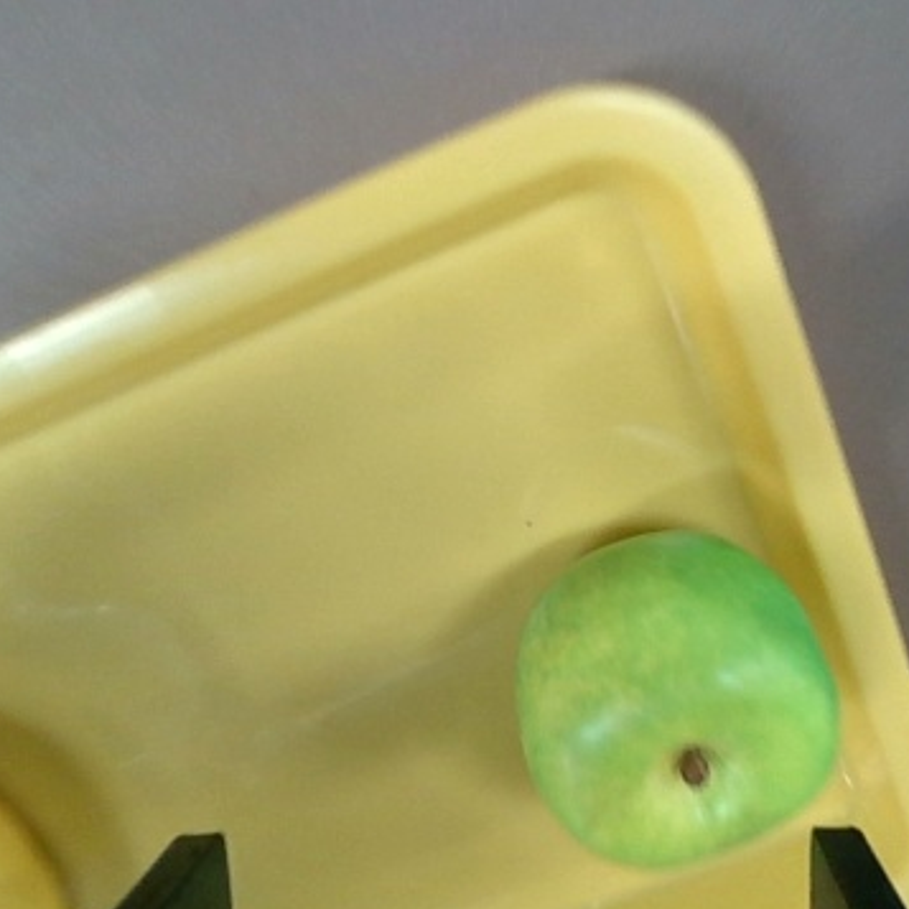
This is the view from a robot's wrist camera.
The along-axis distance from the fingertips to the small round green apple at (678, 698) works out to 0.059 m.
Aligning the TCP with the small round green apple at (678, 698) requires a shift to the right.
